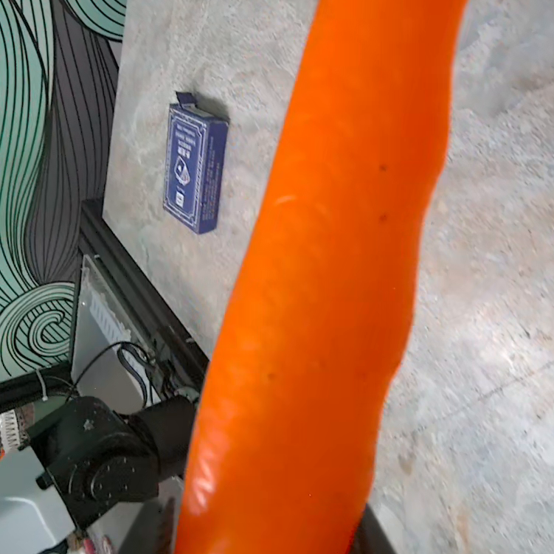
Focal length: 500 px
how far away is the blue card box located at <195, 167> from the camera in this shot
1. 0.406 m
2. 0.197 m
1
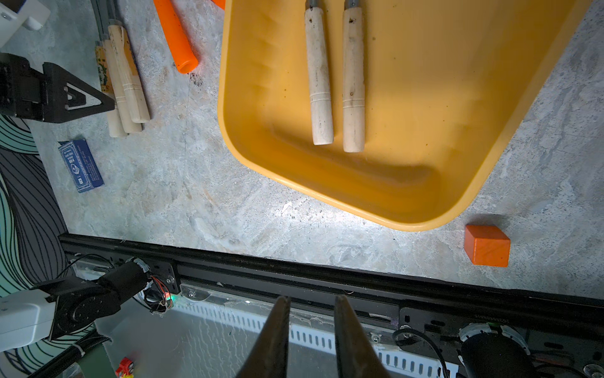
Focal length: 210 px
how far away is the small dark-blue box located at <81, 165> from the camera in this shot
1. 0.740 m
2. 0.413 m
2
